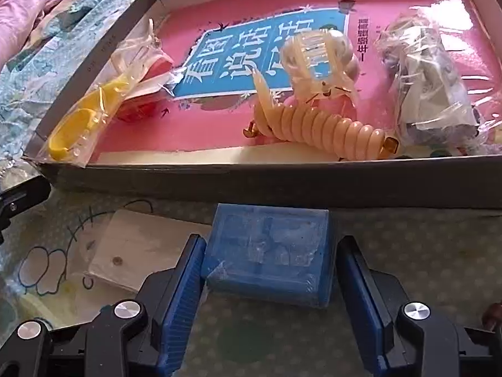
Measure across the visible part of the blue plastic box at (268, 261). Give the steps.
Actual span ≈ 3.1 cm
Endpoints: (264, 299), (274, 207)
Span in pixels = √((274 - 264)² + (299 - 207)²) = 93 px
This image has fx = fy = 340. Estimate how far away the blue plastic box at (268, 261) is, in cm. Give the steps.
Distance = focal length × actual span / span in pixels = 340 × 3.1 / 93 = 11.3 cm
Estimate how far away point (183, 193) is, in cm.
15.5
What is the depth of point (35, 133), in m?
0.207
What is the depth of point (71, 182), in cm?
18.5
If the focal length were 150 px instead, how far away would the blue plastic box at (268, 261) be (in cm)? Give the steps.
Distance = focal length × actual span / span in pixels = 150 × 3.1 / 93 = 5.0 cm
